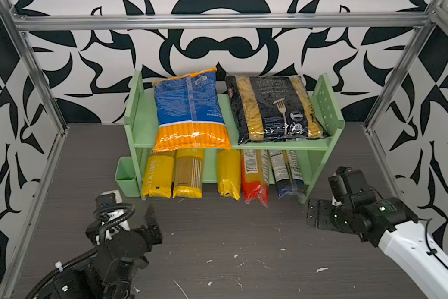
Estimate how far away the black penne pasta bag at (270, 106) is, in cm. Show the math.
Real span ≈ 19.9 cm
Endpoints: (230, 109), (310, 104)
Span in the image = √((310 - 230)² + (109 - 104)²) = 80 px
Focal length ≈ 330 px
Distance = focal length × real span / span in the image = 330 × 19.9 / 80 = 82.1 cm
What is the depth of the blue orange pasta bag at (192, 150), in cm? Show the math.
Real span ≈ 18.7 cm
Endpoints: (154, 152), (231, 149)
Span in the image = √((231 - 154)² + (152 - 149)²) = 77 px
Distance = focal length × real span / span in the image = 330 × 18.7 / 77 = 80.1 cm
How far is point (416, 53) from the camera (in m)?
1.018
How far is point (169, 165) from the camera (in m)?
0.926
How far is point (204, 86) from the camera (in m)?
0.868
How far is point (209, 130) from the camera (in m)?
0.780
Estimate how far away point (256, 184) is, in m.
0.874
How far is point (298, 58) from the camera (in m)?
1.071
